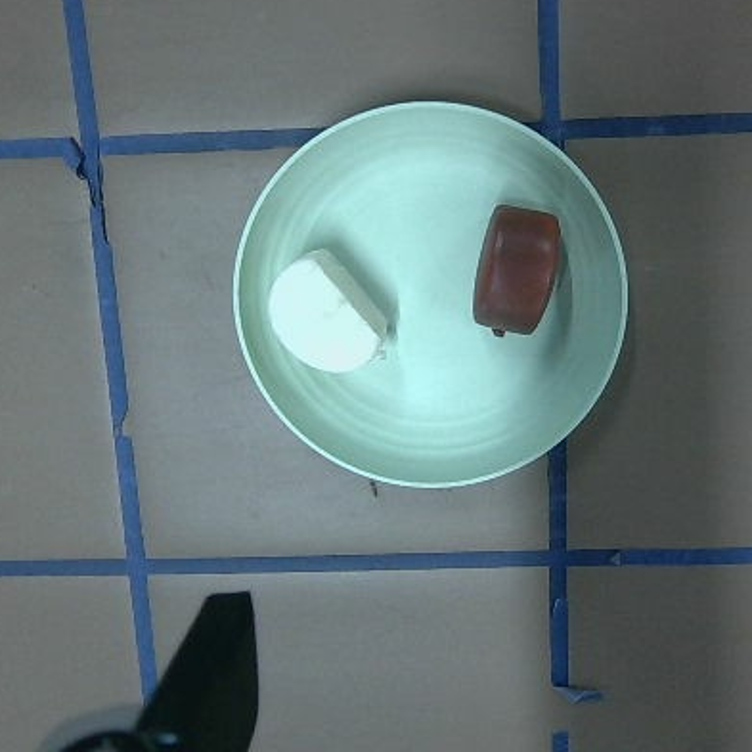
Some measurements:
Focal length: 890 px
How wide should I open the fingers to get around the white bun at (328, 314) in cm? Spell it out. Six centimetres.
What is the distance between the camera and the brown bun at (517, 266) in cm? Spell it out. Forty-three centimetres.
